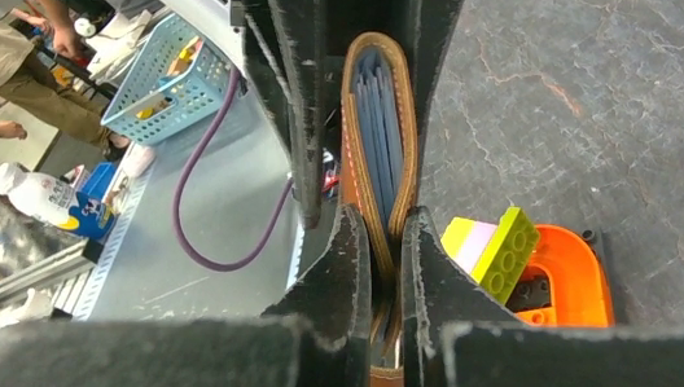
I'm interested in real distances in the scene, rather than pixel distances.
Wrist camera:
pixel (x=521, y=108) distance from pixel (x=568, y=197) = 11.5 cm
pixel (x=70, y=225) farther than pixel (x=144, y=289) by = 13.1 cm
pixel (x=185, y=145) depth from viewpoint = 88.8 cm
shallower of pixel (x=521, y=108) and pixel (x=305, y=67) = pixel (x=305, y=67)
depth to pixel (x=568, y=197) = 40.7 cm
